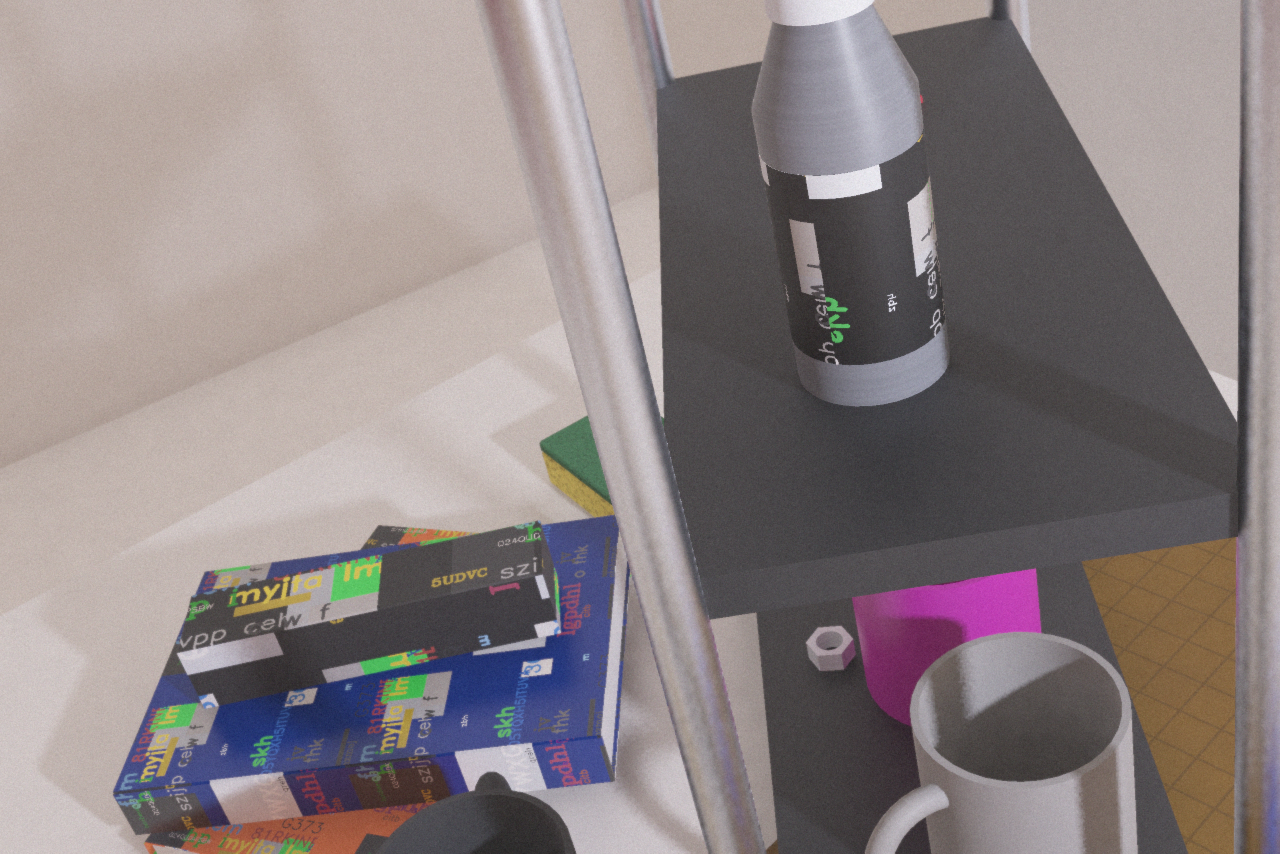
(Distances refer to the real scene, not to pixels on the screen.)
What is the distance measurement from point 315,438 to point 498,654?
6.453 feet

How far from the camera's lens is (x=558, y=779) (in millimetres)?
708

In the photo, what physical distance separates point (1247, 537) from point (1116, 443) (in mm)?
43

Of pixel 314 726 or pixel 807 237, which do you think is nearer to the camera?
pixel 807 237

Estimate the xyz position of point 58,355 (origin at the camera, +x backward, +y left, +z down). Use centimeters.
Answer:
(-275.5, 102.0, -12.5)

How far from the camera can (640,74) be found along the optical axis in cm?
70.8

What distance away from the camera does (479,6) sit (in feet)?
1.08

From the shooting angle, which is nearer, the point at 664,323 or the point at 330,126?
the point at 664,323

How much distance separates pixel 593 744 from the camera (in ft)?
2.28

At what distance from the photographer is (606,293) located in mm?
365

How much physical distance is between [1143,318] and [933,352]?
2.67 inches

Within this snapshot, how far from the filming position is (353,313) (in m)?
2.99

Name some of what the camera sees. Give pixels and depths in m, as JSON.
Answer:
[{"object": "nut", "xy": [828, 641], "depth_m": 0.746}]

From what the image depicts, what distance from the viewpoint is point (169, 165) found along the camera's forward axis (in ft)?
8.87

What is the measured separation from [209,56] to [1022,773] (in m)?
2.34

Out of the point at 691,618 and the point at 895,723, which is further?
the point at 895,723

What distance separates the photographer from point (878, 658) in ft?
2.25

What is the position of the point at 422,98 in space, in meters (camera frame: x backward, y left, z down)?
(-2.867, 0.397, -0.600)
